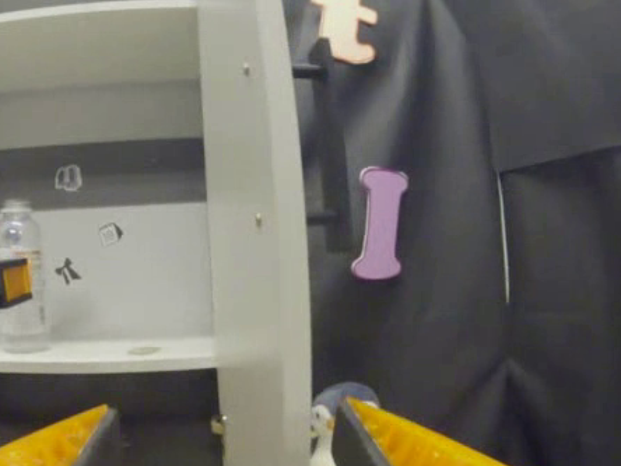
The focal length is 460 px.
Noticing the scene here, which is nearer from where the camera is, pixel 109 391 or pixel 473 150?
pixel 109 391

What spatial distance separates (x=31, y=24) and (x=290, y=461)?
0.565m

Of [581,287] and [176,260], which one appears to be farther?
[581,287]

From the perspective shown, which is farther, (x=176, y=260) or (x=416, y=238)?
(x=416, y=238)

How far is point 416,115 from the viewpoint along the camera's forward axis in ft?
3.672

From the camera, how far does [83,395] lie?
711 mm

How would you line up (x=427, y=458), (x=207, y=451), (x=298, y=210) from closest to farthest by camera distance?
(x=427, y=458) → (x=298, y=210) → (x=207, y=451)

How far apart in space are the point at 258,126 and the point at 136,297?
0.577 m

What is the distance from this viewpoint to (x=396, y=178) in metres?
1.101

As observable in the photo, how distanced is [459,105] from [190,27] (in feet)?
2.712

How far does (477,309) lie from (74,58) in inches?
44.63

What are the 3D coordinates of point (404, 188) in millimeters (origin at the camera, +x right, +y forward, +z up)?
(240, 1108, 125)

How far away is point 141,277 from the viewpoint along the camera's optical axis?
0.719 m

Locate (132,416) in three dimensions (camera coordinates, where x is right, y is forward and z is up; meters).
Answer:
(-0.318, 0.728, -0.395)

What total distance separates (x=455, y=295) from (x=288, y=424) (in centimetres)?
100.7

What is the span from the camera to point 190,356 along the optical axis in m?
0.467

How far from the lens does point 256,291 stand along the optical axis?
0.897ft

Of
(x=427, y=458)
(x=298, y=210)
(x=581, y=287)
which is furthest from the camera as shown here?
(x=581, y=287)

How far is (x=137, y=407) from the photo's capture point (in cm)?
75.1

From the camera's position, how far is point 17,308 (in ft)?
1.409

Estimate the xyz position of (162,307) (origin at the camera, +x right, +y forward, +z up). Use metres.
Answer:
(-0.250, 0.730, -0.146)

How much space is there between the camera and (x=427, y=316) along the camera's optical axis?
1139mm

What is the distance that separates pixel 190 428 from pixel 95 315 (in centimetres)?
28.2
